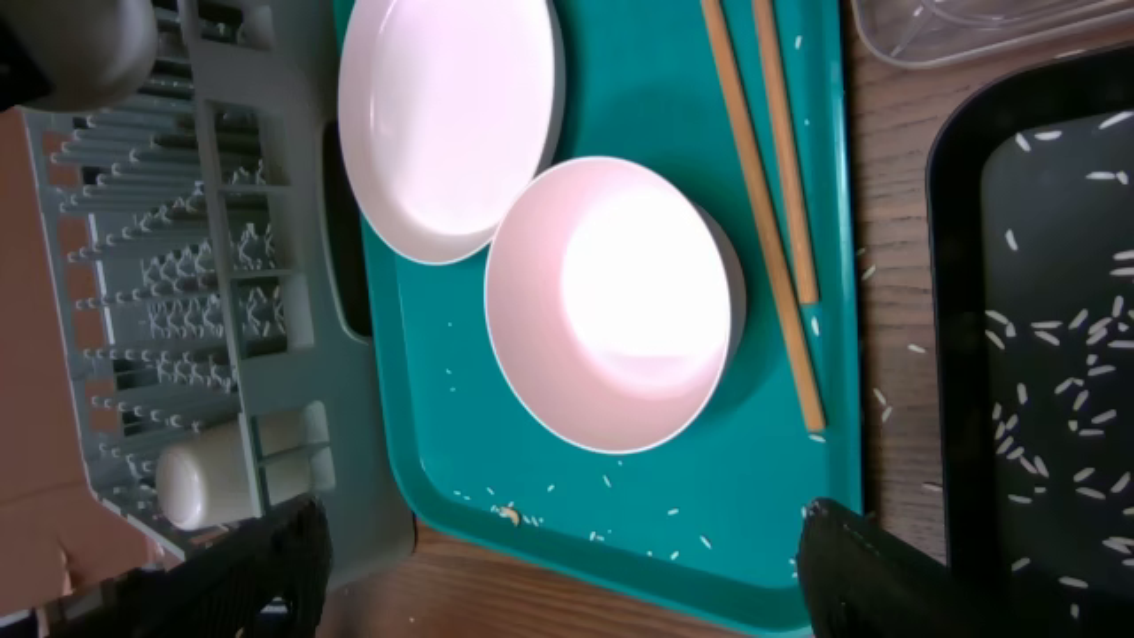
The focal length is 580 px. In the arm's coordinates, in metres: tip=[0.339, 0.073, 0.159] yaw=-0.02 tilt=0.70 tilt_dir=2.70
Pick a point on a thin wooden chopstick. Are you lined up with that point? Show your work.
Thin wooden chopstick: pixel (798, 334)
Going straight down, the gripper lands at: (821, 356)
Offset right in the picture ~ -0.009 m
Offset up in the picture ~ 0.008 m
Picture right, in the arm's axes = (cos(yaw), sin(yaw)) = (cos(-0.02), sin(-0.02)) = (1.000, -0.020)
Picture up, in the arm's axes = (-sin(yaw), cos(yaw)) = (0.020, 1.000)
Move = offset right * picture right + offset up * picture up = -0.009 * (1.000, -0.020) + 0.008 * (0.020, 1.000) = (-0.009, 0.008) m
Goal = tip + move = (0.339, 0.073) + (-0.009, 0.008) = (0.330, 0.081) m
Distance to move = sqrt((-0.009)**2 + 0.008**2) = 0.012 m
Lined up (within 0.02 m)? 0.012 < 0.02, so yes
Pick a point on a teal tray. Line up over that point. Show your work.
Teal tray: pixel (737, 472)
Going straight down, the gripper lands at: (821, 356)
Offset right in the picture ~ -0.031 m
Offset up in the picture ~ -0.057 m
Picture right, in the arm's axes = (cos(yaw), sin(yaw)) = (cos(-0.02), sin(-0.02)) = (1.000, -0.020)
Picture up, in the arm's axes = (-sin(yaw), cos(yaw)) = (0.020, 1.000)
Move = offset right * picture right + offset up * picture up = -0.031 * (1.000, -0.020) + (-0.057) * (0.020, 1.000) = (-0.032, -0.056) m
Goal = tip + move = (0.339, 0.073) + (-0.032, -0.056) = (0.307, 0.017) m
Distance to move = sqrt((-0.032)**2 + (-0.056)**2) = 0.064 m
Lined up to begin with (within 0.02 m)? 0.064 >= 0.02, so no
